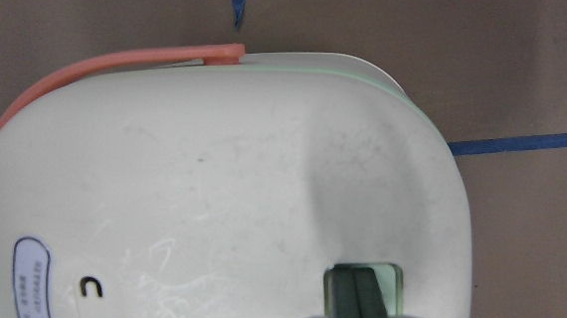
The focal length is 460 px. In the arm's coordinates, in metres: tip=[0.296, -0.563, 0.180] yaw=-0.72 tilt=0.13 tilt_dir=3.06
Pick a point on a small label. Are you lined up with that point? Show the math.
Small label: at (32, 259)
Where the gripper would land: (362, 170)
Error right in the image ≈ -0.111 m
Error up in the image ≈ 0.016 m (measured in the arm's xy plane; from this camera angle, the point appears below the landing spot)
Image right, in the arm's axes = (cos(yaw), sin(yaw)) = (cos(-0.72), sin(-0.72)) = (0.752, -0.659)
Image up, in the arm's axes = (-sin(yaw), cos(yaw)) = (0.659, 0.752)
Move = error right × image right + error up × image up = -0.111 × (0.752, -0.659) + 0.016 × (0.659, 0.752) = (-0.073, 0.085) m
New position = tip + move = (0.296, -0.563) + (-0.073, 0.085) = (0.223, -0.478) m
Length of the move = √((-0.073)² + 0.085²) = 0.112 m
Lined up (within 0.02 m)? 0.112 ≥ 0.02, so no
